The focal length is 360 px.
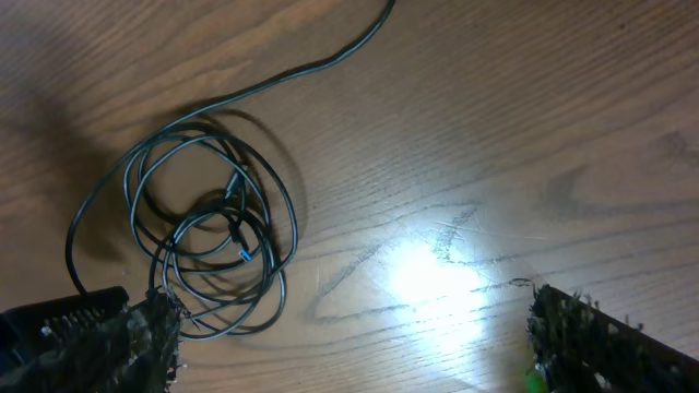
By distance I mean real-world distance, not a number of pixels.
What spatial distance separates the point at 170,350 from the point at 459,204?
9.06 inches

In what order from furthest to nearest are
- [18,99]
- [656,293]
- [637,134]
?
[18,99] → [656,293] → [637,134]

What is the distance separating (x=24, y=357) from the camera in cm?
23.3

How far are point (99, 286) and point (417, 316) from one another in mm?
354

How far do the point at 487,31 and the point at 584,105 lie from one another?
0.271 ft

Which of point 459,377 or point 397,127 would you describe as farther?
point 459,377

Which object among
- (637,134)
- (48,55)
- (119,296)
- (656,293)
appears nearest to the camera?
(637,134)

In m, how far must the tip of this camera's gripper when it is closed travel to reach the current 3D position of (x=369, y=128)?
0.203

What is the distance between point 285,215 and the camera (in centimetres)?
31.7

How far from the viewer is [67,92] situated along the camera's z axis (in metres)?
0.338

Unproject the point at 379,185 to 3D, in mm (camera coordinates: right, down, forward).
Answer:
(27, -8, 288)

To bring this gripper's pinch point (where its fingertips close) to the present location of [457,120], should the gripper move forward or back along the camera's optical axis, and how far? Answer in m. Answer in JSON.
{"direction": "forward", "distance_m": 0.165}

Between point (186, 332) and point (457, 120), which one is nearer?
point (457, 120)

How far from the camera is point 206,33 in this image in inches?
11.35

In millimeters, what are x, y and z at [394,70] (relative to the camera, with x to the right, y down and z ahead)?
(36, -92, 261)

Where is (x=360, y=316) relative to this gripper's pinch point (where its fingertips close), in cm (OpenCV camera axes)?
(1.4, 7.7, 23.1)

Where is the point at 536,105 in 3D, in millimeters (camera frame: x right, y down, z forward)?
(132, -62, 244)

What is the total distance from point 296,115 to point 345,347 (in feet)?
0.727

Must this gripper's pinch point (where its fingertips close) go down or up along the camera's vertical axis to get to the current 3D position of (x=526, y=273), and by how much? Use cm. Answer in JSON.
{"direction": "down", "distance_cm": 2.7}

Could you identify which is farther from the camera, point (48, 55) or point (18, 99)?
point (18, 99)

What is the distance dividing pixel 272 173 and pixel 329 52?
0.358 feet

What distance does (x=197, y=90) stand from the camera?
304 millimetres

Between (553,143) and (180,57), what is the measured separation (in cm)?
30.2

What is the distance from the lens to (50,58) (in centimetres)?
33.2

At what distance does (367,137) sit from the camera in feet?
0.917

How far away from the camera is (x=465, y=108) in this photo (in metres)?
0.256

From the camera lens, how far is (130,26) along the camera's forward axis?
30.3 centimetres
